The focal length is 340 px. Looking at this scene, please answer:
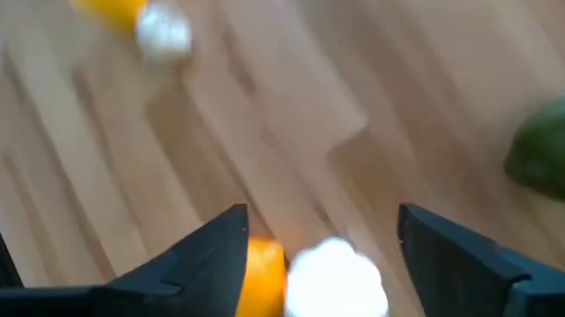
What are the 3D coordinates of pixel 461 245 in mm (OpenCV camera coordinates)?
(40, 19, 73)

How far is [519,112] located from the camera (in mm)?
169

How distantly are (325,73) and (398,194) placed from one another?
0.084 m

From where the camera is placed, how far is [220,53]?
0.228 m

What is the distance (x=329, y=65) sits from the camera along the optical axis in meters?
0.203

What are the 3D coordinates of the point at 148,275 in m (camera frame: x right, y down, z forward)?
(-0.025, 0.021, 0.063)

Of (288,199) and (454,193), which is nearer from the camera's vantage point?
(454,193)

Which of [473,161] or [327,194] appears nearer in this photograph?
[473,161]

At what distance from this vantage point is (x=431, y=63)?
18.4 centimetres

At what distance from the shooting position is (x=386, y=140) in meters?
0.193

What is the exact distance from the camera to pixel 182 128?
239 mm

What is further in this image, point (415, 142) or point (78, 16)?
point (78, 16)

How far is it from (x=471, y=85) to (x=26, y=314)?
199 mm

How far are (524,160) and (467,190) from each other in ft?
0.123

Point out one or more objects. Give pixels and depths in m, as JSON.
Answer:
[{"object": "white garlic bulb", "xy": [335, 290], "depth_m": 0.159}]

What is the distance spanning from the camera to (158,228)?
0.811 ft

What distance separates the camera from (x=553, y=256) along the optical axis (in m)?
0.165
